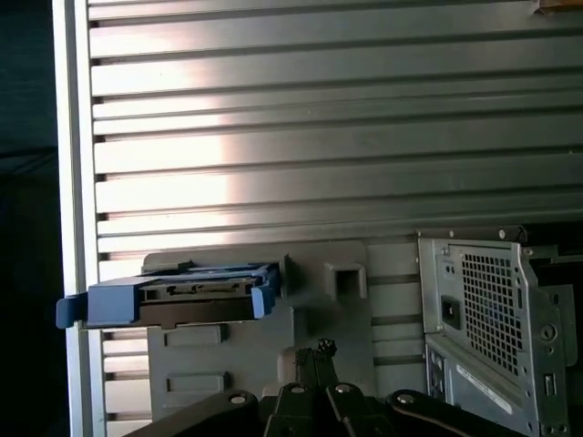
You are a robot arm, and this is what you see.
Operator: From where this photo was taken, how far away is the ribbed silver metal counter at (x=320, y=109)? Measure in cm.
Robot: 36
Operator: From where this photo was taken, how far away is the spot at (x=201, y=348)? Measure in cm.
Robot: 34
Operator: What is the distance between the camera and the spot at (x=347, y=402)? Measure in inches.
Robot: 4
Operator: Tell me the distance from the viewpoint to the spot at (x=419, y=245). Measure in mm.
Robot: 343
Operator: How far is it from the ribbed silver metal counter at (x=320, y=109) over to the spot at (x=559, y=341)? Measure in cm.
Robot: 27
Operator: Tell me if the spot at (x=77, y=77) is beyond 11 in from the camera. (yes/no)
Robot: yes
